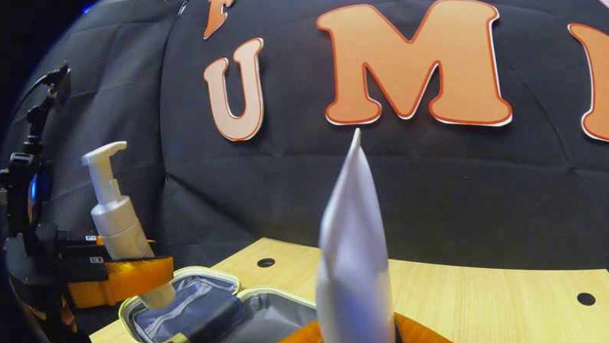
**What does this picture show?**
A robot arm's orange gripper holds a white pump bottle over a small case on a light wooden table, with a white pointed object close to the camera and orange letters on a black cloth behind.

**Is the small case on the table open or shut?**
The case is open.

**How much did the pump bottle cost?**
Can't tell from the photo.

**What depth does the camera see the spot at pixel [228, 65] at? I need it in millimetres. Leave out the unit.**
663

